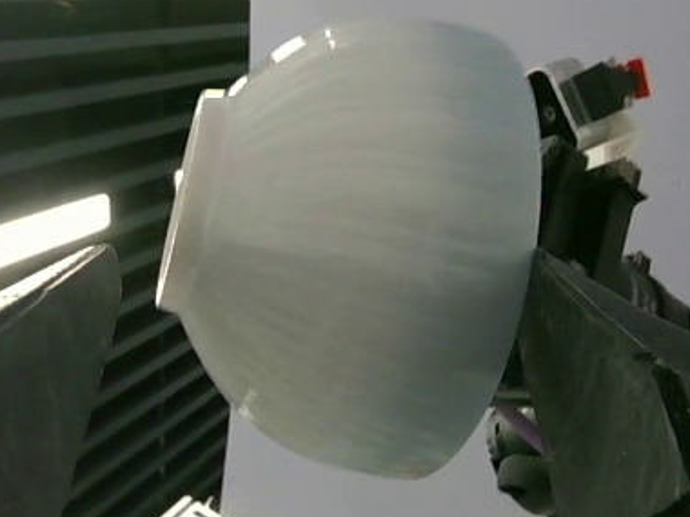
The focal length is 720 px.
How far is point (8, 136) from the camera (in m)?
2.029
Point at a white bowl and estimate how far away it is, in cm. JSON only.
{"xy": [353, 234], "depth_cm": 13.3}
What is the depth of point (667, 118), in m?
0.568
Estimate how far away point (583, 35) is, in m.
0.587
